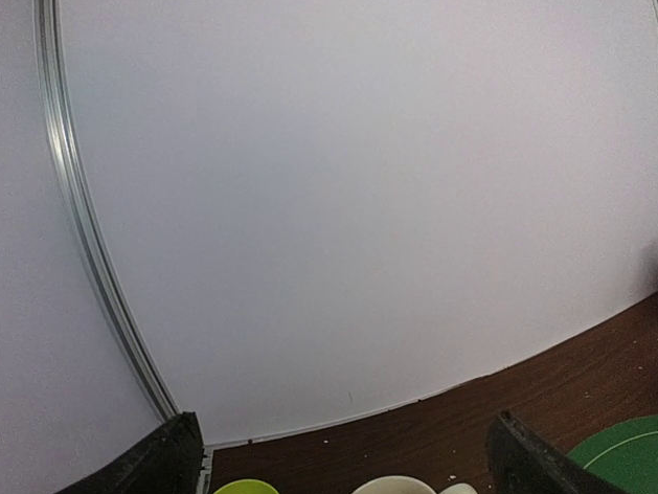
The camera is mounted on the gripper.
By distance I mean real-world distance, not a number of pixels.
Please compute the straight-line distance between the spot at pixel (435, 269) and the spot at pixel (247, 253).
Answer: From the spot at pixel (435, 269) to the spot at pixel (247, 253) it is 28.0 cm.
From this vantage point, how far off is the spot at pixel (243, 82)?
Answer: The spot at pixel (243, 82) has a depth from the camera of 42.2 cm.
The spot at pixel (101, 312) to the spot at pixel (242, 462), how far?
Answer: In the real scene, the spot at pixel (101, 312) and the spot at pixel (242, 462) are separated by 32.6 cm, point to point.
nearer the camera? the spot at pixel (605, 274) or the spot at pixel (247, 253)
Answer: The spot at pixel (605, 274) and the spot at pixel (247, 253) differ in depth, and the closer of them is the spot at pixel (247, 253).
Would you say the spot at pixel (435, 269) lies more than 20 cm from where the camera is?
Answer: Yes.
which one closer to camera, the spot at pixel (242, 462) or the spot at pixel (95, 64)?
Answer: Measured from the camera, the closer of the spot at pixel (242, 462) and the spot at pixel (95, 64) is the spot at pixel (95, 64).
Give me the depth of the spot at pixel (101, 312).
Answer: The estimated depth of the spot at pixel (101, 312) from the camera is 43.9 cm.
